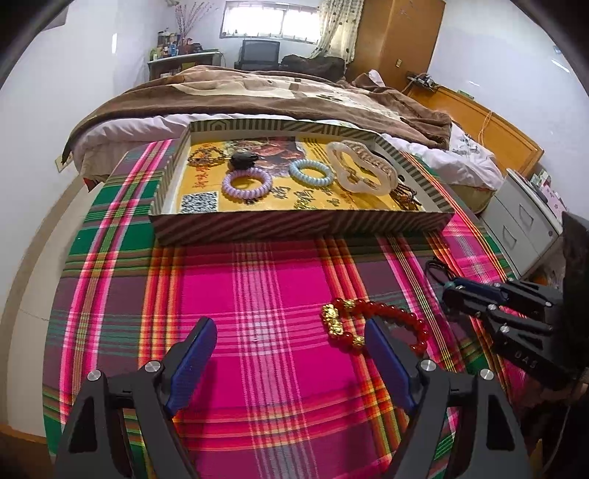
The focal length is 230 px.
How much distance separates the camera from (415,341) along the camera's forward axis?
0.15 metres

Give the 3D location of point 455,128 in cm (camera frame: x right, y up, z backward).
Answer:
(99.2, 78.3, -92.9)

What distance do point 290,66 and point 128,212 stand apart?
8.060 feet

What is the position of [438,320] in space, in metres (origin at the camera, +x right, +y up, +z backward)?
(0.130, -0.056, -0.166)

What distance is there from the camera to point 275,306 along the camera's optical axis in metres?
0.15

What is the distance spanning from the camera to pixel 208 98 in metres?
0.60

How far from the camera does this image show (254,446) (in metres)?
0.09

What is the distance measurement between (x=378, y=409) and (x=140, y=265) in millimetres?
206

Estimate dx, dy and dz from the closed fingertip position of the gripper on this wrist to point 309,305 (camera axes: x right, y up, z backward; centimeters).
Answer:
(1.3, 0.1, -2.9)

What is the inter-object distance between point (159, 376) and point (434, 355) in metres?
0.18

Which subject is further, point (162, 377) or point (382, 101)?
point (382, 101)

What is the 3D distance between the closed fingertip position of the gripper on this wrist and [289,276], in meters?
0.05

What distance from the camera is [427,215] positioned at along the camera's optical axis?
0.691ft

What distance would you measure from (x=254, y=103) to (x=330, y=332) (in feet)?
2.46

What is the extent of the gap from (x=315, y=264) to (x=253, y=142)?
0.23 metres

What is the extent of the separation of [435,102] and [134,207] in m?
2.20

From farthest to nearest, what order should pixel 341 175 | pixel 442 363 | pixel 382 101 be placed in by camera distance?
pixel 382 101 > pixel 341 175 > pixel 442 363

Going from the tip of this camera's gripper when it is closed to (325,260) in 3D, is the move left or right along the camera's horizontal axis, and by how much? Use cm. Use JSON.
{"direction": "right", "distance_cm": 2.9}

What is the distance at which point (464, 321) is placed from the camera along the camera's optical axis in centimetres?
16.8

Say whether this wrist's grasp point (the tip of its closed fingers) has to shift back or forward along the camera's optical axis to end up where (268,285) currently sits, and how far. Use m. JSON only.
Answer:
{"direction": "forward", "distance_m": 0.034}

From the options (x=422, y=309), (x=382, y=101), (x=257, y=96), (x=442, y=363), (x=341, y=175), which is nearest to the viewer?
(x=442, y=363)

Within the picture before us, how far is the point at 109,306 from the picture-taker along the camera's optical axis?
0.13 meters

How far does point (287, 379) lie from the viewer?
0.12m

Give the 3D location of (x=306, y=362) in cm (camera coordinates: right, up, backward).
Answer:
(0.9, -6.6, -13.3)

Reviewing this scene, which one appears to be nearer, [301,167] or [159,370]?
[159,370]

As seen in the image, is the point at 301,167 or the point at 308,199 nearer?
the point at 308,199

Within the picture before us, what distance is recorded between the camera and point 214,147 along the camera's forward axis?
288 millimetres
